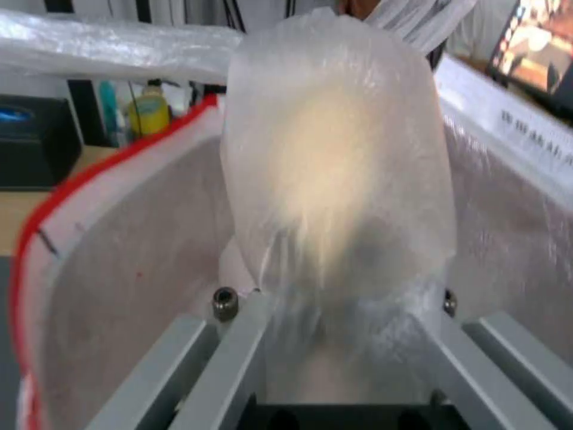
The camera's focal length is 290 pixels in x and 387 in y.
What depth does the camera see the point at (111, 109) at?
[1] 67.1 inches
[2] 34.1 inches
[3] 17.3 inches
2
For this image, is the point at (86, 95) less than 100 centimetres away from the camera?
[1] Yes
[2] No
1
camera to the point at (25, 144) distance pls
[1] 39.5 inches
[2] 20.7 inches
2
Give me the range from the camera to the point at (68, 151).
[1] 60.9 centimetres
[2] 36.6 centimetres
1
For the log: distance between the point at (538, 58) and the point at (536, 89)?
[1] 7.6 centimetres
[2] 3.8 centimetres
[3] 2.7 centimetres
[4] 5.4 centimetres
1
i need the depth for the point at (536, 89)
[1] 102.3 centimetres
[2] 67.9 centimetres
1
